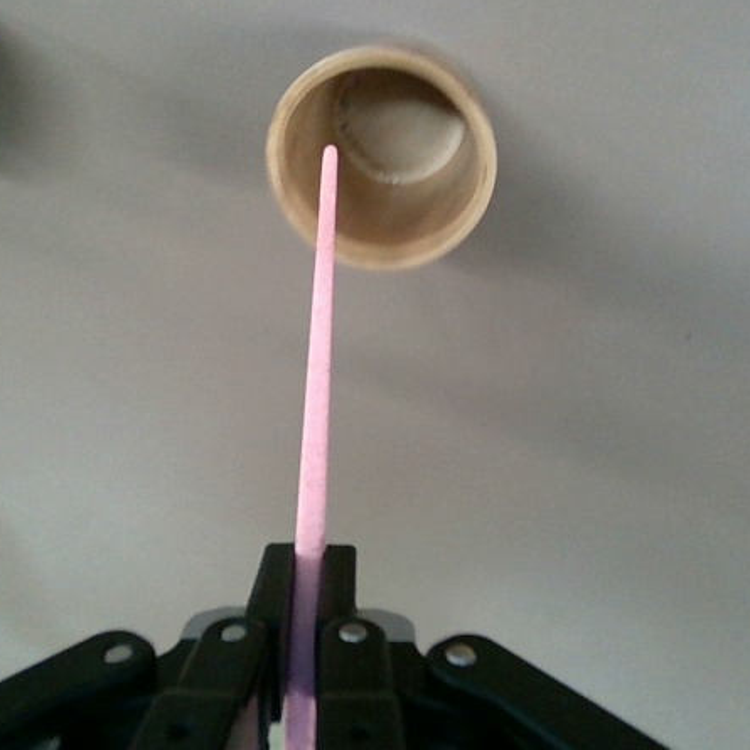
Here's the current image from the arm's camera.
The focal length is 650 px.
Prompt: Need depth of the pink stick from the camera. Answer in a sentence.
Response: I'd say 13.5 centimetres.

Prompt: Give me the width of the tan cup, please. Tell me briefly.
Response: Just about 8.5 centimetres.

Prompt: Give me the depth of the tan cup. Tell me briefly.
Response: 33.4 centimetres, roughly.

